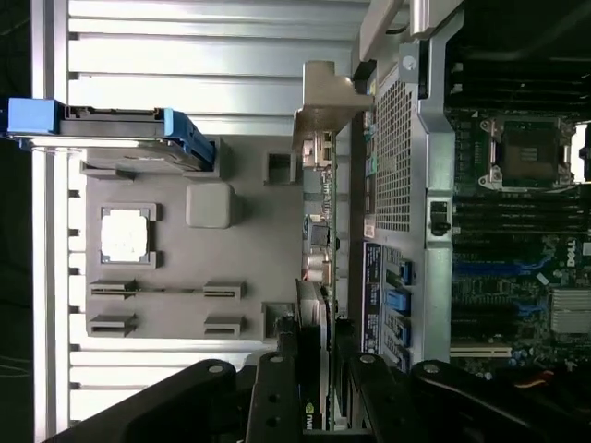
distance from camera to the spot at pixel (561, 333)? A rough figure will do. Tell me briefly.
Answer:
Approximately 37 centimetres.
Looking at this photo, what's the depth of the spot at pixel (211, 353)? A rough figure will do. Tell me briefly.
Answer:
Looks like 38 centimetres.
please estimate depth for the spot at pixel (428, 305)
A rough figure will do. Tell me briefly.
Answer:
Somewhere near 21 centimetres.
how far is the spot at pixel (561, 333) from the spot at pixel (102, 293) in real life
A rough figure will do. Tell me briefly.
Answer:
46 centimetres
I want to know how far the spot at pixel (211, 353) is from the spot at pixel (358, 41). A rough figure will do. Answer in a sentence.
Answer:
They're about 34 centimetres apart.
